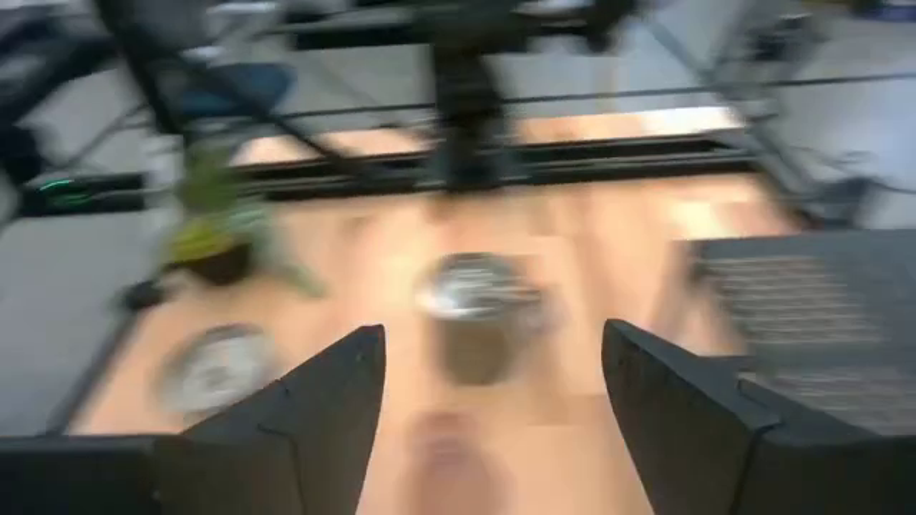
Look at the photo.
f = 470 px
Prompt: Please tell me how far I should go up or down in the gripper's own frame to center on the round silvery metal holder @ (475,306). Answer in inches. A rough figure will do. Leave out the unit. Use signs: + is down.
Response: 4

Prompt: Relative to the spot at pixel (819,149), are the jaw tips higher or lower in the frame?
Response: Lower.

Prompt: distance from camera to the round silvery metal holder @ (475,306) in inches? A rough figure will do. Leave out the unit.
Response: 14

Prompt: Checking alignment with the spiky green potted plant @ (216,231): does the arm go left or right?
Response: left

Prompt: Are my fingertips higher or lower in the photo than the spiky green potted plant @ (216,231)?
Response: Lower.

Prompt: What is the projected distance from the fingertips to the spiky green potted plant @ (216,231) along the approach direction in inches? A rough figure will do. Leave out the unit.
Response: 14

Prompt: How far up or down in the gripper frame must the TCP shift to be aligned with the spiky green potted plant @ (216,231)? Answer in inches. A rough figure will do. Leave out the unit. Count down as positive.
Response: 3

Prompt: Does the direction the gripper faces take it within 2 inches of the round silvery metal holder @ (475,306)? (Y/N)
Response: N.

